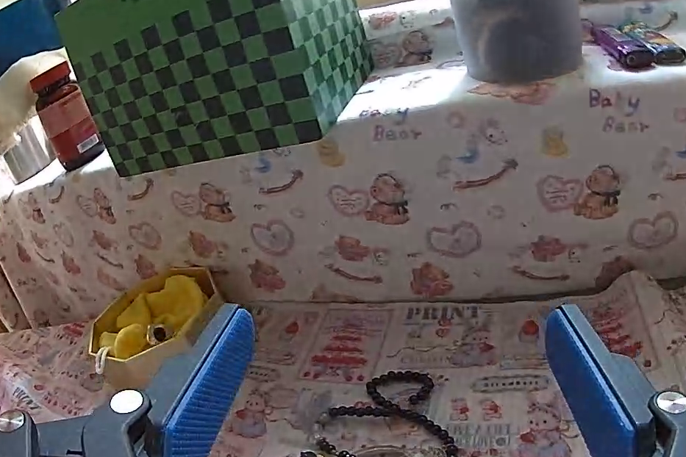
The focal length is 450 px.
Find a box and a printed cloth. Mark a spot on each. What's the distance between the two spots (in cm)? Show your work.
Box: at (226, 42), depth ≈ 22.0 cm
Printed cloth: at (447, 185), depth ≈ 27.1 cm
Difference across the image ≈ 14.3 cm
Depth difference = 27.1 - 22.0 = 5.1 cm
Distance = √(difference across the image² + depth difference²) = √(14.3² + 5.1²) = 15.2 cm
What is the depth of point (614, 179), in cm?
24.9
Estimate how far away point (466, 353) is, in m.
0.269
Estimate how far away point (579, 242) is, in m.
0.274
